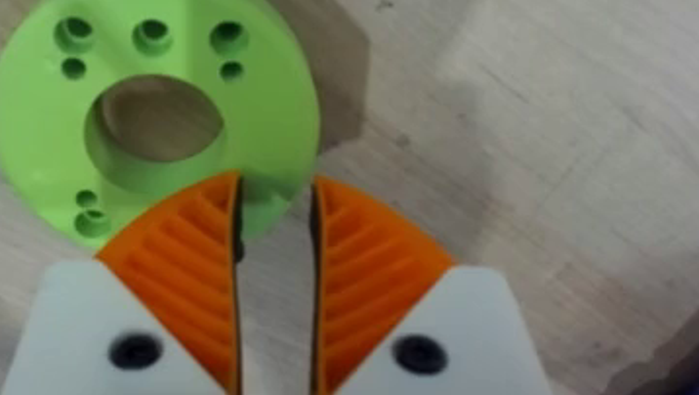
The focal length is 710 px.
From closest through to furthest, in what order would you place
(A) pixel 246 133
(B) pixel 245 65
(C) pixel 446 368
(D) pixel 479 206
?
1. (C) pixel 446 368
2. (B) pixel 245 65
3. (A) pixel 246 133
4. (D) pixel 479 206

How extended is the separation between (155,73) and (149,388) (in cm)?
8.0

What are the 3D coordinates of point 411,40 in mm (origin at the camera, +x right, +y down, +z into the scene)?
(17, -44, 200)

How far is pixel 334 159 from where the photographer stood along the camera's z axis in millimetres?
216

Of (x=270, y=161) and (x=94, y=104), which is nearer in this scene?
(x=94, y=104)

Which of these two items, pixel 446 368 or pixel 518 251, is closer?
pixel 446 368

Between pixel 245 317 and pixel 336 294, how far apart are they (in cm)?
10.3

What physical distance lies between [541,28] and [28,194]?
0.486 ft

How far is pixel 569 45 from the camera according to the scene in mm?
210

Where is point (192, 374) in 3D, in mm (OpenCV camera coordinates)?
(-28, 31, 126)

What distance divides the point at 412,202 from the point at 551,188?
45mm

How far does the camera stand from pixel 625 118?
0.228 m

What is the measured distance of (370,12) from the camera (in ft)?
0.631

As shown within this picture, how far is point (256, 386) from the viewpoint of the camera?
26.9 centimetres

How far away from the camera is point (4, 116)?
0.552 feet

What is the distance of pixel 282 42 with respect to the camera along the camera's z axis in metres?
0.174

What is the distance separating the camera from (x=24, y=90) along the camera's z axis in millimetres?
166

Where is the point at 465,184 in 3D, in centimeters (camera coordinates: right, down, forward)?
(3.6, -0.4, 23.2)

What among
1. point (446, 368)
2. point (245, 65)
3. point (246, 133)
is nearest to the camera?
point (446, 368)

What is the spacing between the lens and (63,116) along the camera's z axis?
17.2 centimetres

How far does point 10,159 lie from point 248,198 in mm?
67

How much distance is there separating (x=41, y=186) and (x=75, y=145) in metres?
0.016

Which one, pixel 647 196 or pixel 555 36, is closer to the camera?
pixel 555 36
